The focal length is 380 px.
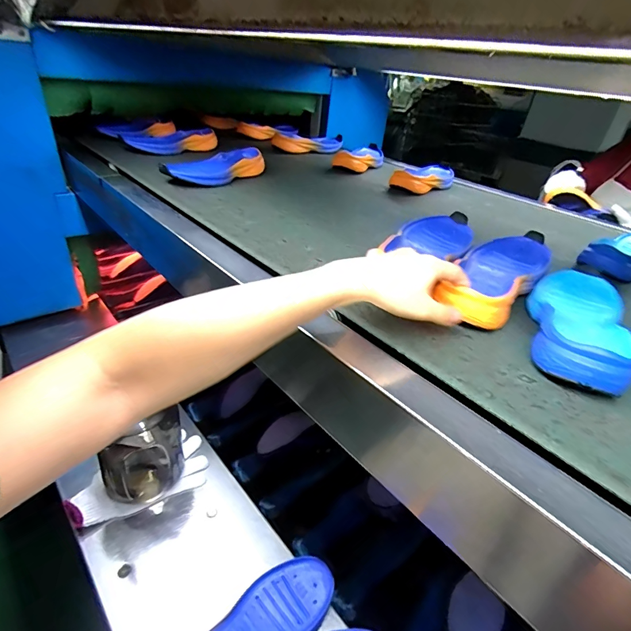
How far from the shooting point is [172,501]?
617 mm

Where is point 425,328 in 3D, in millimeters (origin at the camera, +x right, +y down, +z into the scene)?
(113, 13, 392)

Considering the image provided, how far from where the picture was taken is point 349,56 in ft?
3.549

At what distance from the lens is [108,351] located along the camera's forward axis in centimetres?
25.0

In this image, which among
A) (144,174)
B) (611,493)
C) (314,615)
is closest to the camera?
(611,493)

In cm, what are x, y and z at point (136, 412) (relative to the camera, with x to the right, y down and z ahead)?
(-11.9, 6.5, 25.5)

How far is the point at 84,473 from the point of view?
622mm

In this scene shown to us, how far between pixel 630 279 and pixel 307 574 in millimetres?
608

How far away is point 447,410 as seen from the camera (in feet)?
0.970

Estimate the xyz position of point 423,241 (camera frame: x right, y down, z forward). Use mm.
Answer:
(152, -104, 535)

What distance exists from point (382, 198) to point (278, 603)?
71.8cm

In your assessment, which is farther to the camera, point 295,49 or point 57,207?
point 295,49

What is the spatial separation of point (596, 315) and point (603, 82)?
35.13 inches

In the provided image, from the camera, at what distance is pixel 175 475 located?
2.069 feet

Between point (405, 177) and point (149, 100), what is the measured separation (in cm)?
60.5

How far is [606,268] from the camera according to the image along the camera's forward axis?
541 millimetres

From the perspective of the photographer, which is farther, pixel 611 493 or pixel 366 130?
pixel 366 130

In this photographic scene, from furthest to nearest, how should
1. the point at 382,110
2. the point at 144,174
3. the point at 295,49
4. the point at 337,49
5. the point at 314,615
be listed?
the point at 382,110 → the point at 337,49 → the point at 295,49 → the point at 144,174 → the point at 314,615

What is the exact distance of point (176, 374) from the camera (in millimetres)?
259

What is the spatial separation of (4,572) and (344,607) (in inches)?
38.07

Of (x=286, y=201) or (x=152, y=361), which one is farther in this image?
(x=286, y=201)

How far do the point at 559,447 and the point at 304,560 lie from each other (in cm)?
41.6

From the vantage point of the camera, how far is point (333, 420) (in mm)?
730
